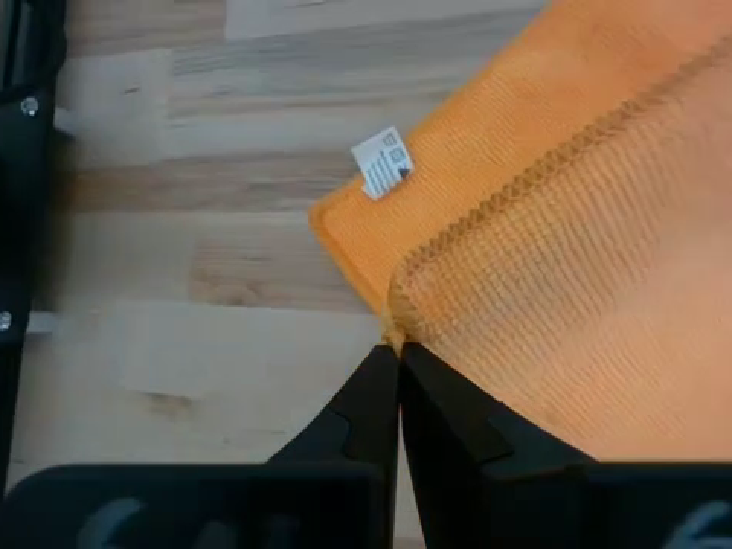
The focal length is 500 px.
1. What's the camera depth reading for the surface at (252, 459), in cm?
21.8
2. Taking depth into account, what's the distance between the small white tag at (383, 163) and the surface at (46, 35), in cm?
21.3
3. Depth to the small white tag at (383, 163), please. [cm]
21.5
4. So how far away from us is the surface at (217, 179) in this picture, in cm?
23.9
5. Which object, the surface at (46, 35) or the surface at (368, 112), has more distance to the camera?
surface at (46, 35)
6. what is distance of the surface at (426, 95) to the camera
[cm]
21.7
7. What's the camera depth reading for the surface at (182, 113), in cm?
25.0
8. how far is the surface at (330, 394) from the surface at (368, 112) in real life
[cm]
12.6
